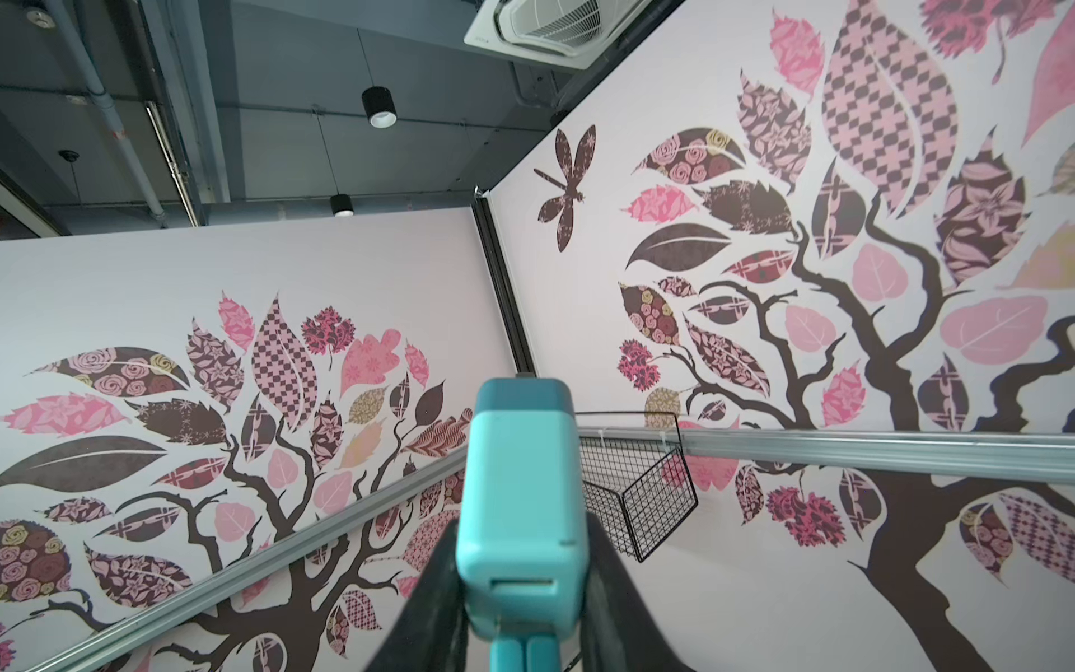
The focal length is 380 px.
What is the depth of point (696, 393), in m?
0.581
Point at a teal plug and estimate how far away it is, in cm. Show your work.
Position in the image: (524, 542)
Opposite edges: (459, 525), (585, 525)
Size in pixels = 585 - 459 = 126 px
True size ≈ 2.5 cm
Depth = focal length · true size / size in pixels = 380 · 2.5 / 126 = 7.5 cm
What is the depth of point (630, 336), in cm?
65.2
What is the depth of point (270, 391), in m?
0.624
